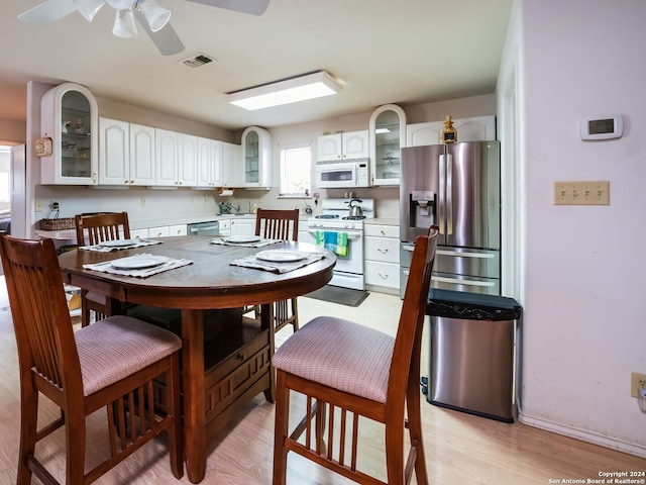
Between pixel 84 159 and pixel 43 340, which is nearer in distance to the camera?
pixel 43 340

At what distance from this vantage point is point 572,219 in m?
1.50

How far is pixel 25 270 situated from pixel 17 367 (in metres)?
1.73

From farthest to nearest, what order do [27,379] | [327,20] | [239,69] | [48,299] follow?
[239,69] → [327,20] → [27,379] → [48,299]

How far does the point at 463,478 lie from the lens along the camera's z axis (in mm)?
1312

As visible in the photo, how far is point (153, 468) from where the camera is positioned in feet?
4.47

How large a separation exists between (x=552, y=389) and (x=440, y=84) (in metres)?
2.98

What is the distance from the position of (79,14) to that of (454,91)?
3400 millimetres

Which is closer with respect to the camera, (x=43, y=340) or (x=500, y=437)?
(x=43, y=340)

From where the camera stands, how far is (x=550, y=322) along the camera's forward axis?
5.14 feet

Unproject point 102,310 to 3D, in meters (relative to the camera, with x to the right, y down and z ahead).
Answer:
(-1.30, 0.40, 1.88)

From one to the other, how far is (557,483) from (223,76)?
11.9 ft

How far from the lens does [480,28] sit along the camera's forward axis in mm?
2287

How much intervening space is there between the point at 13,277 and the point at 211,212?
4.29m

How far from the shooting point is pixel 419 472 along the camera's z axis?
3.91 ft

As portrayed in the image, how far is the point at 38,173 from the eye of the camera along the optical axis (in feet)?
10.7

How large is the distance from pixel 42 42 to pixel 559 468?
4084 mm

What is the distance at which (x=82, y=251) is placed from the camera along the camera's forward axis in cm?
181

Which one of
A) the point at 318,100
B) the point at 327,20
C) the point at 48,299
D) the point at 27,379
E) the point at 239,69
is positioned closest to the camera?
the point at 48,299

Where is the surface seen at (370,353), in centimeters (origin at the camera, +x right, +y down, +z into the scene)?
(17, 39, 113)

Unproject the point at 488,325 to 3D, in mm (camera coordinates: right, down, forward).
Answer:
(848, 428, 1642)

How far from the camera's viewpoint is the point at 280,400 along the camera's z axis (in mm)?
1146
